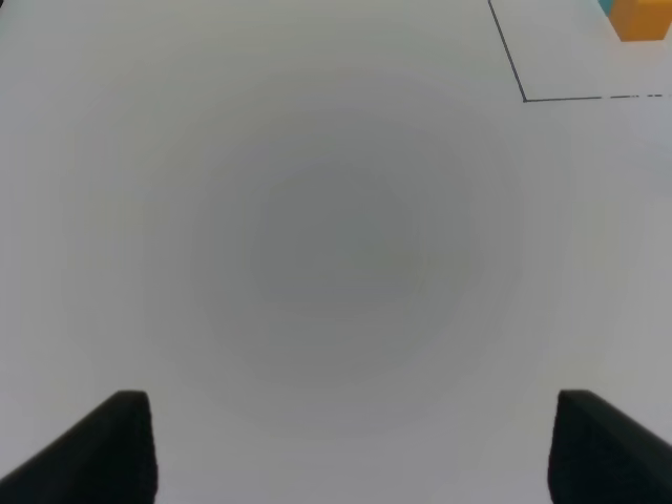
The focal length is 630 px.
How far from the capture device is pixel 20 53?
1.840 feet

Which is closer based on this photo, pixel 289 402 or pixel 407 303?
pixel 289 402

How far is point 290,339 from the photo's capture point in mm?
389

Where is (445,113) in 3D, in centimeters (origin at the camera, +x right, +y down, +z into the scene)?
(8.5, -11.7, 52.5)

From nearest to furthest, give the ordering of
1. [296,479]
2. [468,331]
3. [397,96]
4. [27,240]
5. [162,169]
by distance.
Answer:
[296,479]
[468,331]
[27,240]
[162,169]
[397,96]

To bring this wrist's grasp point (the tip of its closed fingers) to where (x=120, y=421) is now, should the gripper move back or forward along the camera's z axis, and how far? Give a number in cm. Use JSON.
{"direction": "back", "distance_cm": 1.9}

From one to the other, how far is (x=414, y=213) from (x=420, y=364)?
0.122m

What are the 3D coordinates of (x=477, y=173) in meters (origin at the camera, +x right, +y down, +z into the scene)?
(0.102, -0.062, 0.483)

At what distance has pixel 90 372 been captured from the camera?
37.2 centimetres

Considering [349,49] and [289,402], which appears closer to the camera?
[289,402]

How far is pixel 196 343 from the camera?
15.20 inches

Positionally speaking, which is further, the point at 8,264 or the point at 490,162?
the point at 490,162

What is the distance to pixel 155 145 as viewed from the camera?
0.494m

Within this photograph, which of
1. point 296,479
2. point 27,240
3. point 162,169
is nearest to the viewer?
point 296,479

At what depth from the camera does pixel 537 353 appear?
1.269 feet

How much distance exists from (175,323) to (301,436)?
4.23 inches

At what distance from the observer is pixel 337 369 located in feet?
1.240

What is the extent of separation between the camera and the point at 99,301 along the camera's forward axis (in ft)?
1.321

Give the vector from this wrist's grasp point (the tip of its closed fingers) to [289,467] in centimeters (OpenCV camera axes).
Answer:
(-3.1, 8.3, 21.7)

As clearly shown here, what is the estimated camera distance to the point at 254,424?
355mm

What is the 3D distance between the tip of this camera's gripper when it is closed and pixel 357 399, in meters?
0.248

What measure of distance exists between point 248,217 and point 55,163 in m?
0.156

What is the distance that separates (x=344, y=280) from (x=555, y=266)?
14.2 centimetres

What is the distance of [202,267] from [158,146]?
12.6 cm

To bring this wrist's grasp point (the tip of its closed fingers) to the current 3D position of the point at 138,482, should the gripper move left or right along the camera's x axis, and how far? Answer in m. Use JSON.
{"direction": "left", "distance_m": 0.039}

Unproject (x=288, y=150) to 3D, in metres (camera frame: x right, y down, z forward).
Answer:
(-0.042, -0.082, 0.494)

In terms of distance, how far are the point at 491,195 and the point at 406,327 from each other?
5.25 inches
